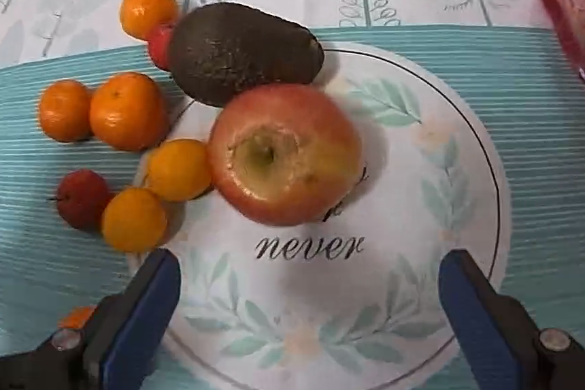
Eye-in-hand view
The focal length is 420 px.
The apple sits 16.6 centimetres from the camera.
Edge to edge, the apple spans 6.2 centimetres.
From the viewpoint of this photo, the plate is 21.5 centimetres away.
